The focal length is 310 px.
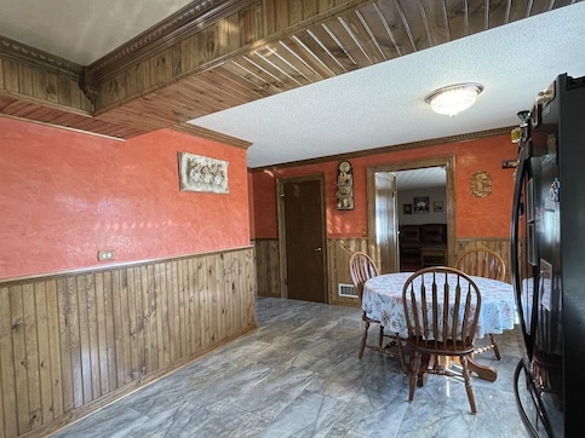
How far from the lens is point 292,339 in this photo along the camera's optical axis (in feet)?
11.2

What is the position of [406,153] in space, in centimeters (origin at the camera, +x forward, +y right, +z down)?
(440, 155, -90)

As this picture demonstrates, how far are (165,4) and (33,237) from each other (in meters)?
1.64

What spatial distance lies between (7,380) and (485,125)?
15.6ft

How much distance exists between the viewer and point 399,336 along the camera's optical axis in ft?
8.23

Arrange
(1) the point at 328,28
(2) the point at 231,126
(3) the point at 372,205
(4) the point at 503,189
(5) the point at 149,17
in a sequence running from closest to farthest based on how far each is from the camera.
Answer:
(1) the point at 328,28 < (5) the point at 149,17 < (2) the point at 231,126 < (4) the point at 503,189 < (3) the point at 372,205

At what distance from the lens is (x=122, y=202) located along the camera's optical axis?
8.17 feet

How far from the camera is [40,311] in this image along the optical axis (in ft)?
6.40

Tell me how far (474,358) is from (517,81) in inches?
91.2

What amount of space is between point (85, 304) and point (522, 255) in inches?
103

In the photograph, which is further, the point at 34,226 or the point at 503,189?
the point at 503,189

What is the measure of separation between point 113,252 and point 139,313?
57 centimetres

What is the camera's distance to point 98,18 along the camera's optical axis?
149 cm

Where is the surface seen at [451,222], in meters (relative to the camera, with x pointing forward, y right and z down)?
(4.17, 2.05, 0.05)

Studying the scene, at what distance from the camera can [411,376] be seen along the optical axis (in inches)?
88.6

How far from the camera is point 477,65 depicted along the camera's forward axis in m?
2.12

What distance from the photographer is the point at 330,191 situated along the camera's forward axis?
4944mm

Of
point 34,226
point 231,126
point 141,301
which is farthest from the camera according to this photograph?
point 231,126

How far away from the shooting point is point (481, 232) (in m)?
4.03

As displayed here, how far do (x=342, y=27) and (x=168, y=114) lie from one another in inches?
50.3

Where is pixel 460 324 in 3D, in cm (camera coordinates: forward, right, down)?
(212, 112, 71)

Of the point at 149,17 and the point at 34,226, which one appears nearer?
the point at 149,17

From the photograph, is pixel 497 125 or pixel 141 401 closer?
pixel 141 401
